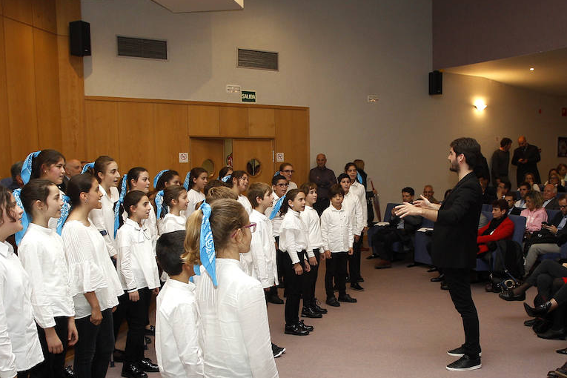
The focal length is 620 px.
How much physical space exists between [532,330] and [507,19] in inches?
269

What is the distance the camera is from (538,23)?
10214mm

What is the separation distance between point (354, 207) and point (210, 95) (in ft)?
14.3

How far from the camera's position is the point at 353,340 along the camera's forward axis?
5.79 metres

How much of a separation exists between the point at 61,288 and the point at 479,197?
118 inches

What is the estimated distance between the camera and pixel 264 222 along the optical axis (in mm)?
5719

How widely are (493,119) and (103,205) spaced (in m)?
11.0

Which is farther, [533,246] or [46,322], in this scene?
[533,246]

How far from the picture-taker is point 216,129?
428 inches

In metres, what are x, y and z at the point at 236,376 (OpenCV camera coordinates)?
(-0.18, 0.72, 2.35)

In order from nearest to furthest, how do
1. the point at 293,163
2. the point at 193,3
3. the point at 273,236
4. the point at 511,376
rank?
the point at 511,376 → the point at 273,236 → the point at 193,3 → the point at 293,163

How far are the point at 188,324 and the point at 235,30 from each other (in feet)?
29.3

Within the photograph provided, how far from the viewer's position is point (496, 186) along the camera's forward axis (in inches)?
513

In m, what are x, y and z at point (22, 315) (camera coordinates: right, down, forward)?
(-1.17, 0.57, 2.84)

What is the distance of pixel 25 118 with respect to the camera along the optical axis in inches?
338

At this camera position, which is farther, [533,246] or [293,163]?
[293,163]

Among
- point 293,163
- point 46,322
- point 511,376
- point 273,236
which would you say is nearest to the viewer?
point 46,322

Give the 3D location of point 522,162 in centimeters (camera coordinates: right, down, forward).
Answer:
(529, -58, 1350)

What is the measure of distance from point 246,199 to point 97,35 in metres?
4.36

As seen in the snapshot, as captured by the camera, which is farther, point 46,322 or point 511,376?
point 511,376

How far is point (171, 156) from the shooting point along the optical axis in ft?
34.4

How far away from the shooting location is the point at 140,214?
180 inches

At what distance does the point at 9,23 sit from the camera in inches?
327
